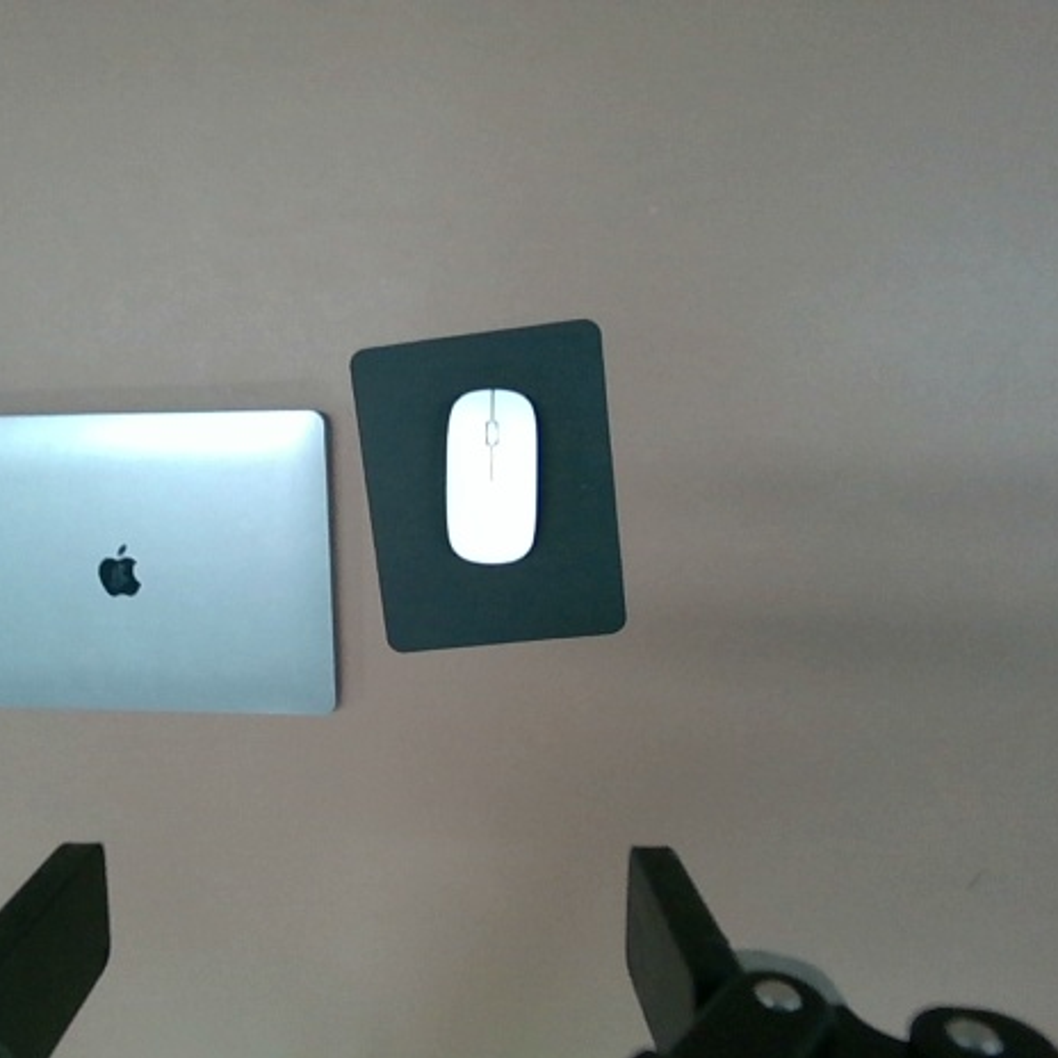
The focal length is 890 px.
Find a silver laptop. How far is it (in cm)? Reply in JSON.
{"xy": [119, 559], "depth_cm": 61.9}
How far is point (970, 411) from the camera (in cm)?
55.5
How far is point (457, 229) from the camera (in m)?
0.563
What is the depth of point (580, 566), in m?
0.596
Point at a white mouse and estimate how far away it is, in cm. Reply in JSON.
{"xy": [493, 420], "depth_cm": 56.5}
